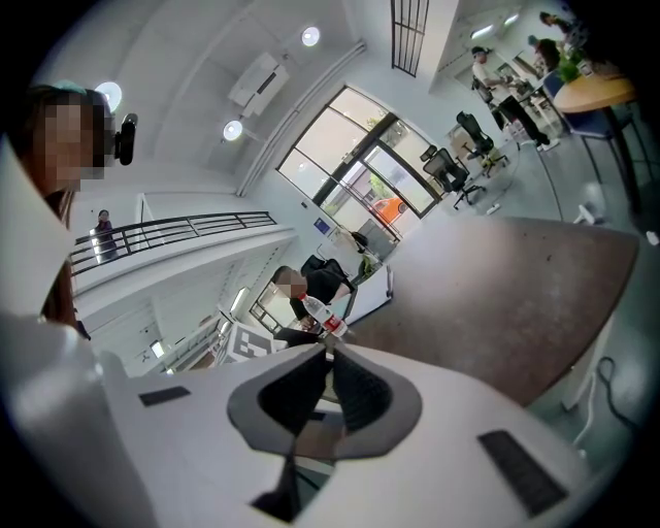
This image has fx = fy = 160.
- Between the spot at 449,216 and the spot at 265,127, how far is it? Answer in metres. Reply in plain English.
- My estimate is 5.09 metres.
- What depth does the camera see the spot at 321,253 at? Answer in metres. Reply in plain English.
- It's 4.09 metres away.
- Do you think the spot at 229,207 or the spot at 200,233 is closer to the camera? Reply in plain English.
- Closer: the spot at 200,233
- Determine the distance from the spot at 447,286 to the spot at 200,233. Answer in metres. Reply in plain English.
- That's roughly 3.48 metres.
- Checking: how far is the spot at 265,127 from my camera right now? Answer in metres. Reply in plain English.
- That's 3.31 metres.
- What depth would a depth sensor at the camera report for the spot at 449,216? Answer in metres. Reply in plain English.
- Around 2.31 metres.
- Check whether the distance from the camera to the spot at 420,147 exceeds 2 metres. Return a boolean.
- true
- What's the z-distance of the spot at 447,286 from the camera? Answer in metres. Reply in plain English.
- About 0.31 metres.
